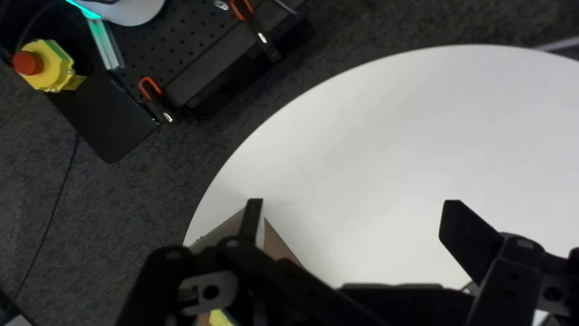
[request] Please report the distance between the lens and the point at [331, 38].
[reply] Roughly 1.40 meters.
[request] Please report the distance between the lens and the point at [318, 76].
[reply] Roughly 1.44 meters.
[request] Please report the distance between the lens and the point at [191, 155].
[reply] Roughly 1.54 meters.
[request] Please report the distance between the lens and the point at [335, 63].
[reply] Roughly 1.42 meters.
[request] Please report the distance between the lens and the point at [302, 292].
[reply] Roughly 0.08 meters.
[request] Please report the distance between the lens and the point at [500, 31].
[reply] Roughly 1.35 meters.
